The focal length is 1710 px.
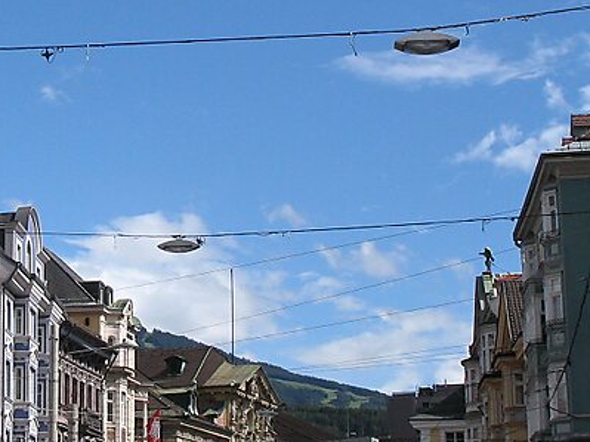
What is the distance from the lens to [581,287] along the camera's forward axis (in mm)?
61816

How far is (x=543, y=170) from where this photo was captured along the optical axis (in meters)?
64.2

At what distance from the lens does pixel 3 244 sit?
66.3m

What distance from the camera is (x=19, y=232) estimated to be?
68457mm

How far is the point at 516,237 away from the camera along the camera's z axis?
75.4 meters

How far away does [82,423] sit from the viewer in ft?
253

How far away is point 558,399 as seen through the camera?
205ft

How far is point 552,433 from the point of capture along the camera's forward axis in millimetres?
61192
